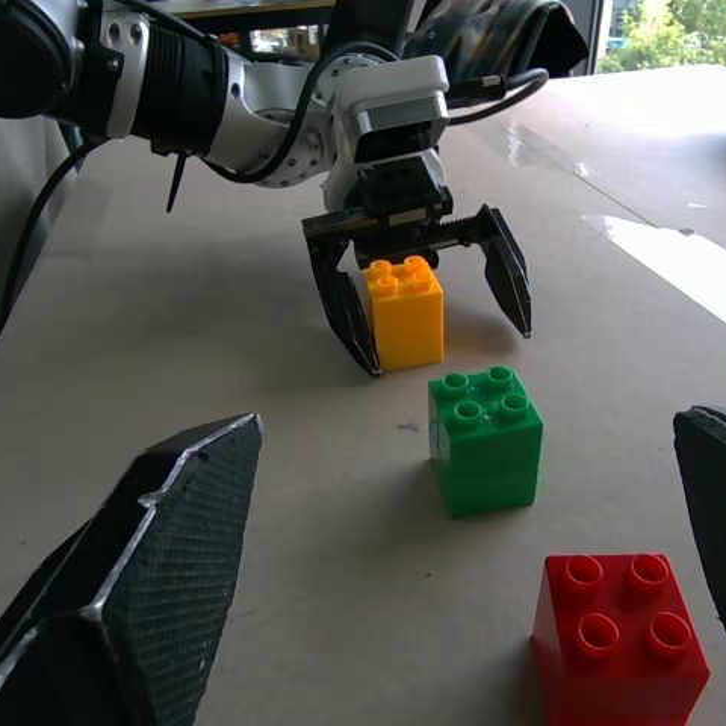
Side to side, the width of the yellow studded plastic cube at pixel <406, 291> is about 3 cm.
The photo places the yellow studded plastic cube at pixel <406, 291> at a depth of 26 cm.
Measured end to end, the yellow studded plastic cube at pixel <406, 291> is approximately 5 cm.
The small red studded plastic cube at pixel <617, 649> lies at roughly 13 cm from the camera.
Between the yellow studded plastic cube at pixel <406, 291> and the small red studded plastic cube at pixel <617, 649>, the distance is 17 cm.
